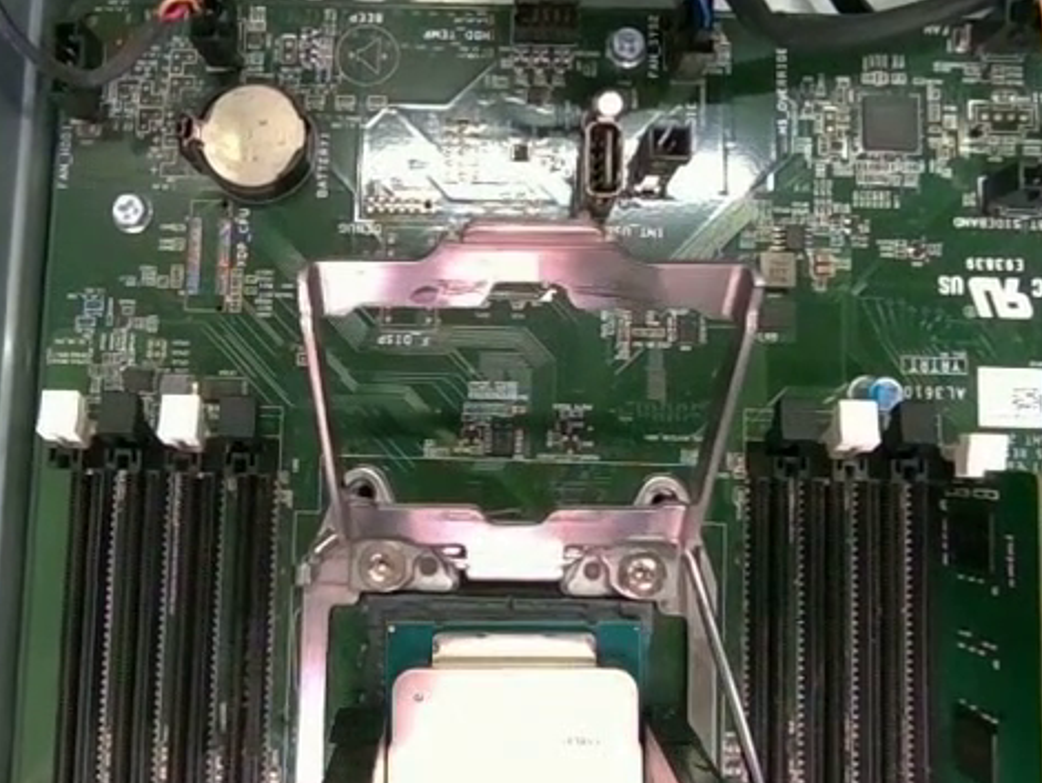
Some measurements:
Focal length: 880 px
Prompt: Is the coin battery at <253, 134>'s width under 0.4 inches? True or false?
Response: false

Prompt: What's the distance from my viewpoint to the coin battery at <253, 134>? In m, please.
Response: Somewhere near 0.164 meters.

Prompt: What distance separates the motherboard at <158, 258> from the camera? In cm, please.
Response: Its depth is about 16.8 centimeters.

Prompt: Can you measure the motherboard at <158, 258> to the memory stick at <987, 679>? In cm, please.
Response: About 16.2 centimeters, straight-line.

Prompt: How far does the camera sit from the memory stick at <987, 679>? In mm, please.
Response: It's 141 millimeters away.

